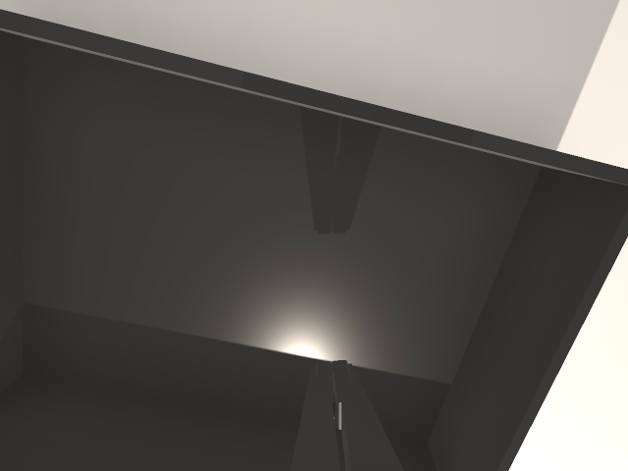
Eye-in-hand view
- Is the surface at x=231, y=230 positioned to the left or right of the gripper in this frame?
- Left for the surface at x=231, y=230.
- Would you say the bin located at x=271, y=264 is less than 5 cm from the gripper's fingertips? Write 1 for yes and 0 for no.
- 0
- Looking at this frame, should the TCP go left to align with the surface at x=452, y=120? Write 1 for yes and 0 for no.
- 0
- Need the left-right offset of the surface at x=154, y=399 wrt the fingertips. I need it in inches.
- Maybe 4.2 in to the left.
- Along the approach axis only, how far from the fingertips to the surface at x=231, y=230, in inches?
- It's 2.3 in.
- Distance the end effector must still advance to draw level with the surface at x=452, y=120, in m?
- Close to 0.061 m.
